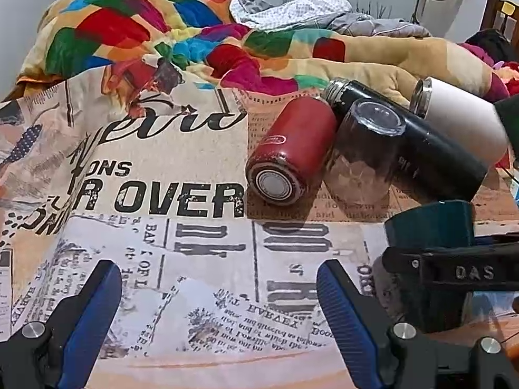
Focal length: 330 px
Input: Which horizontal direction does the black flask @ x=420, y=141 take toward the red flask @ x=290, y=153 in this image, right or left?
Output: left
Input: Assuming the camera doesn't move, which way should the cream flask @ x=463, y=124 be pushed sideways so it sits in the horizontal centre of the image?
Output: left
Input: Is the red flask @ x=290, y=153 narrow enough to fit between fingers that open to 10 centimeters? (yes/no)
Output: yes
